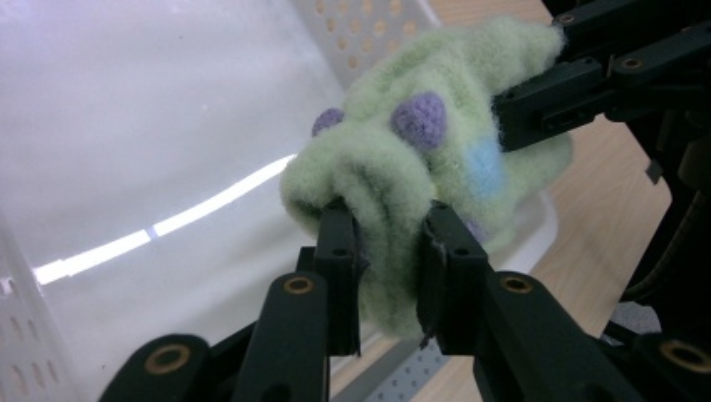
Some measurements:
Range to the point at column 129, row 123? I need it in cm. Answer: Roughly 17.8cm.
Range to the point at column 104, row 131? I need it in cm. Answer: Roughly 17.2cm.
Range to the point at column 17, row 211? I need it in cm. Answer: Roughly 14.5cm.
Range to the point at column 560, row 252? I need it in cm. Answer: Roughly 31.2cm.
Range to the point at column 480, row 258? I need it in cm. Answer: Roughly 7.1cm.
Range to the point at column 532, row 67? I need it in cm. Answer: Roughly 12.3cm.
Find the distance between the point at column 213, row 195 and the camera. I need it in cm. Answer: Roughly 18.7cm.
